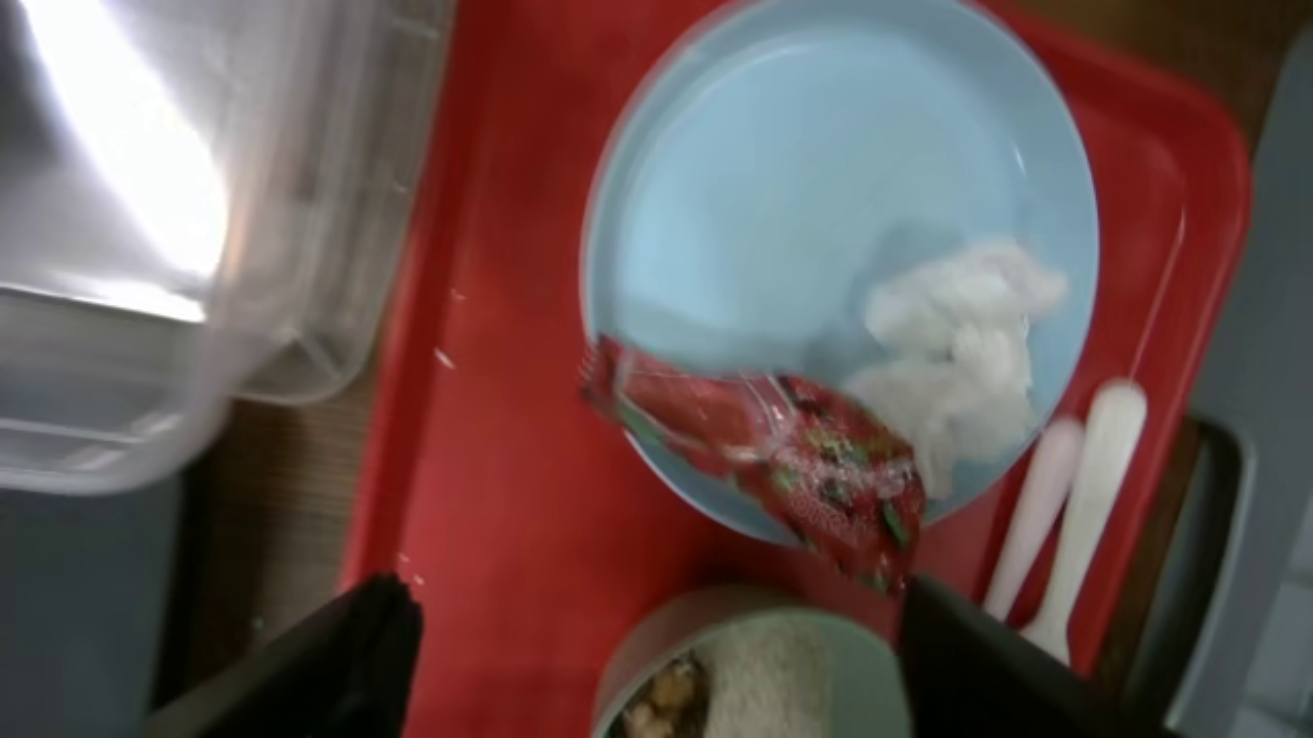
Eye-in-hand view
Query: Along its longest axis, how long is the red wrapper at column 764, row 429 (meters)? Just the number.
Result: 0.109
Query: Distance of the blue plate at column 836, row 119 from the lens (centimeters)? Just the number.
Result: 22.5
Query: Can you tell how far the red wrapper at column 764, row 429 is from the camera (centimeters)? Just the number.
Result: 20.7
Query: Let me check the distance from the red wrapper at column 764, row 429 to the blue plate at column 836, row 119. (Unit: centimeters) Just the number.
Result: 10.8
